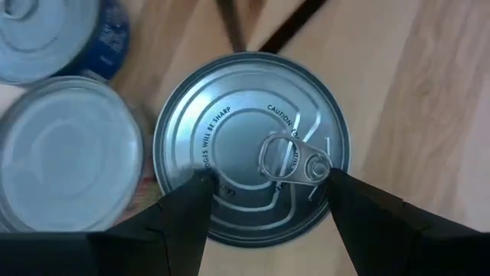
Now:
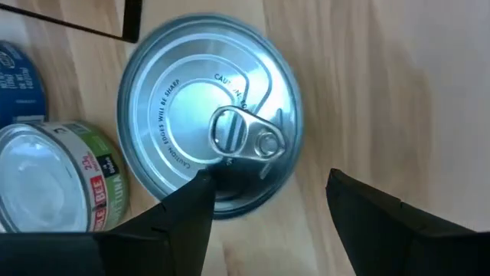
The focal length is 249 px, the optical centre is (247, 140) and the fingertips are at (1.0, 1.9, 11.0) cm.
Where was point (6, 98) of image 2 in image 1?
[95, 50]
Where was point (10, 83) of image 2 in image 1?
[108, 38]
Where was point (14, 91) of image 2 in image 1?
[105, 47]
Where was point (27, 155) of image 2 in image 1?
[89, 116]
